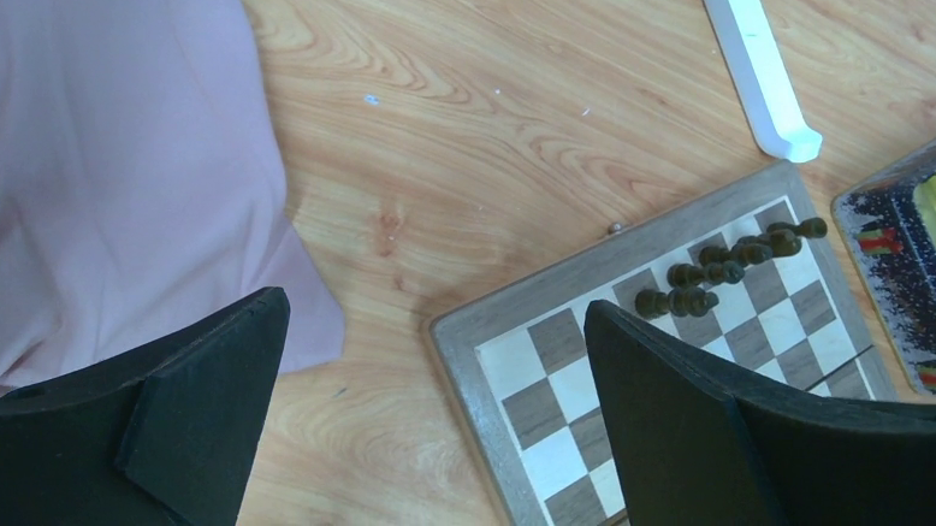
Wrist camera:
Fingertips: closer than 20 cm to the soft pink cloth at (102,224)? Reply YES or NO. YES
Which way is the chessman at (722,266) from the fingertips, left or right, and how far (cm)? right 15.8
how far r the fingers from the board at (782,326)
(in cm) 30.2
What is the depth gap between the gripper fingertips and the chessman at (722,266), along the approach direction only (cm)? 9.6
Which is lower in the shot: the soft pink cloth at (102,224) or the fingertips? the fingertips
